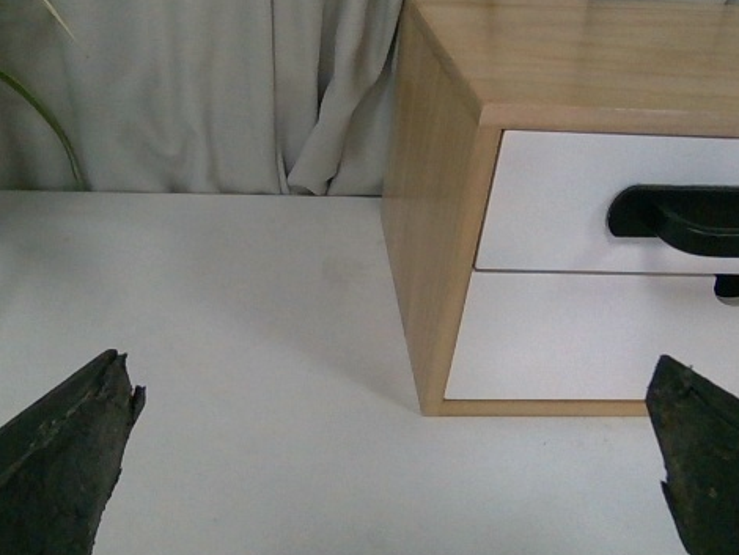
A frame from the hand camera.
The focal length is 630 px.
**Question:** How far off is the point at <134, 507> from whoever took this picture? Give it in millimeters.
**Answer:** Approximately 336 mm

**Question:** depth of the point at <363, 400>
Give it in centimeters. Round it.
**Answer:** Approximately 42 cm

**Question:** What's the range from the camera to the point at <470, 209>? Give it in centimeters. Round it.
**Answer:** Approximately 32 cm

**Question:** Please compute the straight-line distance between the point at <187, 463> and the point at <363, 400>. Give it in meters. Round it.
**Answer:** Approximately 0.12 m

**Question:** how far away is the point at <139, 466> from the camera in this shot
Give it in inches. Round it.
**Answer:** Approximately 14 in

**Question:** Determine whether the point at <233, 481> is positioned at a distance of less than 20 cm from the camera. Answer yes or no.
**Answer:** No

